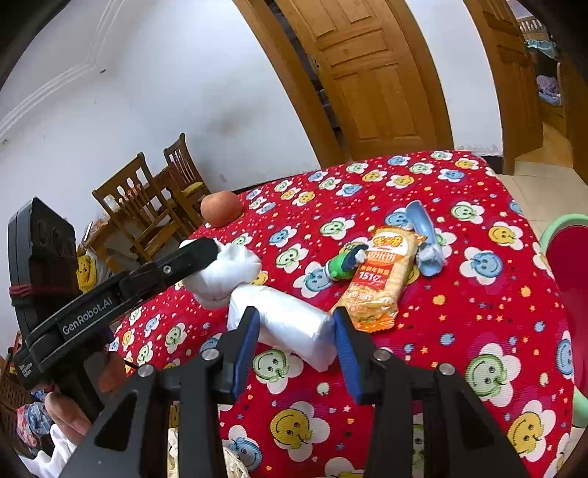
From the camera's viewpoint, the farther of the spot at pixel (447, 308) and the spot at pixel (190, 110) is the spot at pixel (190, 110).
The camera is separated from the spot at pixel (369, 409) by 0.1 m.
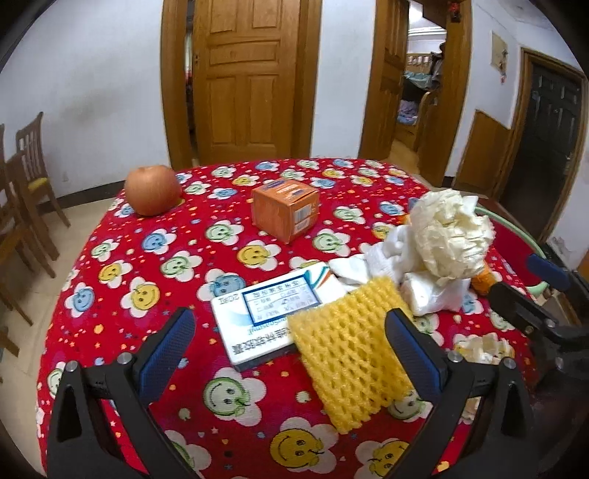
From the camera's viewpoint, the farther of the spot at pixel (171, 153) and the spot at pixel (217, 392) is the spot at pixel (171, 153).
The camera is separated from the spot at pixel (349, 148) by 1.5 m.
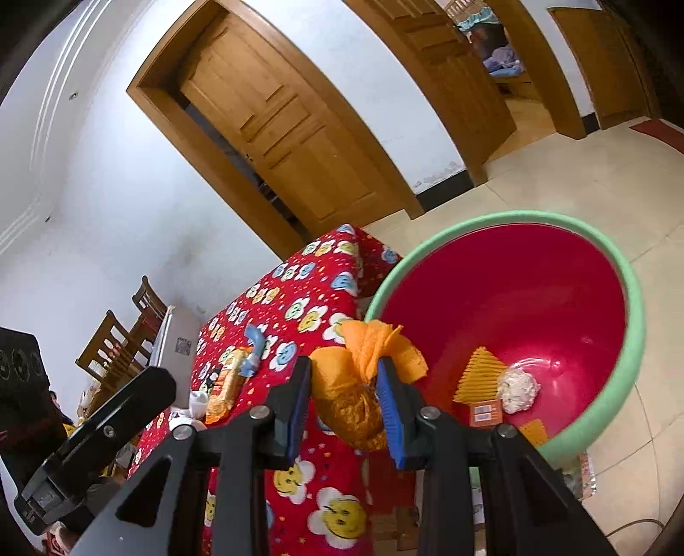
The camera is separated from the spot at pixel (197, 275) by 1.9 m.
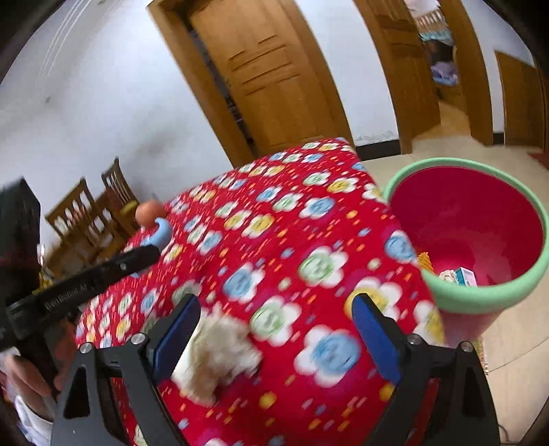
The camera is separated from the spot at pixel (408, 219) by 0.3 m.
